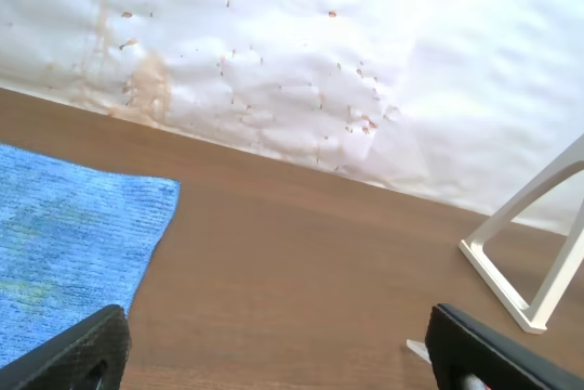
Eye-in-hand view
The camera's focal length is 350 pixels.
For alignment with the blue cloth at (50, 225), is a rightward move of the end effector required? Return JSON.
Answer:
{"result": false}
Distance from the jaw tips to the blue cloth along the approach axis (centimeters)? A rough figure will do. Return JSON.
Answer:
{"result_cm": 19}
